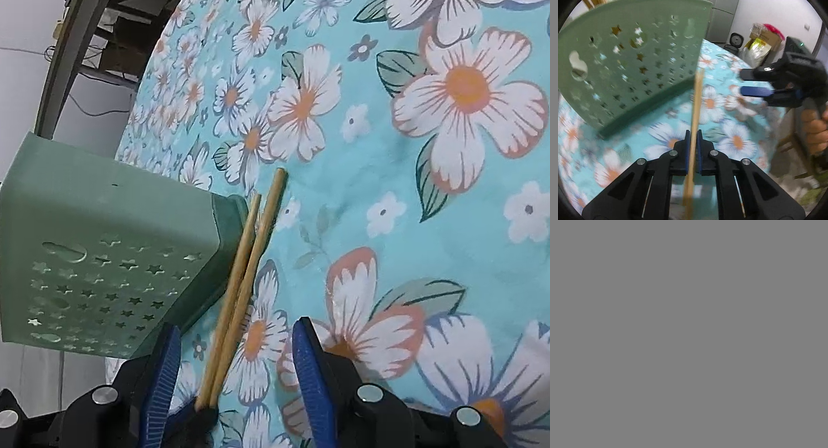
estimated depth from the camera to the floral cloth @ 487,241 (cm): 9
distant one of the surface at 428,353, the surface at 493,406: surface at 428,353
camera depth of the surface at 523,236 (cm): 8
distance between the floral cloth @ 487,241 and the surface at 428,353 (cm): 4
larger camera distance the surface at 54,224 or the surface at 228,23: surface at 228,23
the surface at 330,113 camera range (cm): 16
